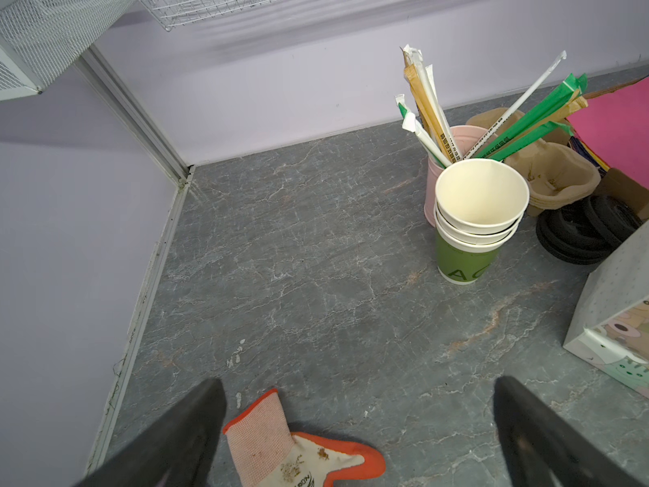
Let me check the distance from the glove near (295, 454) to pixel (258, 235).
316mm
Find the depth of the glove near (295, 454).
289mm
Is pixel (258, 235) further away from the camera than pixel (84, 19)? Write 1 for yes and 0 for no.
1
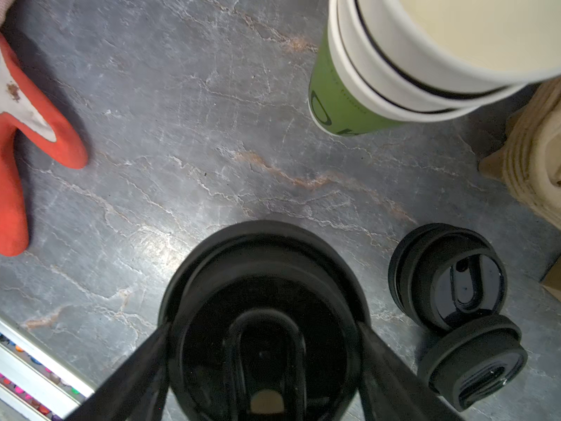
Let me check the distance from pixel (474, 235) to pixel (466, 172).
56mm
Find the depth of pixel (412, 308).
206mm
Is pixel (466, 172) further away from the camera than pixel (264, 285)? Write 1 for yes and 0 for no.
1
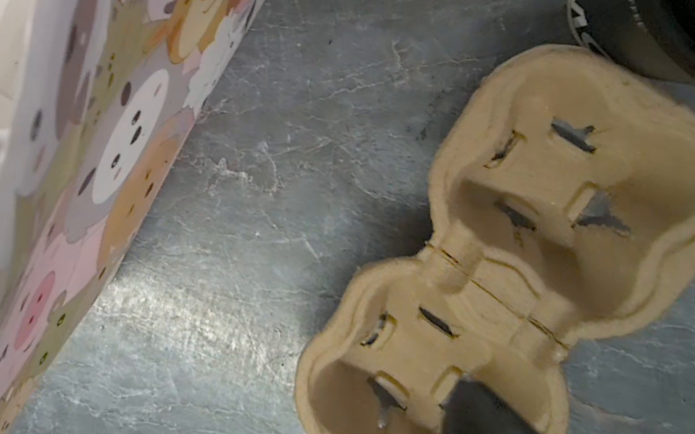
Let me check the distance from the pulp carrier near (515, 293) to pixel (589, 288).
31mm
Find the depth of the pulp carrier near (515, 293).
308mm
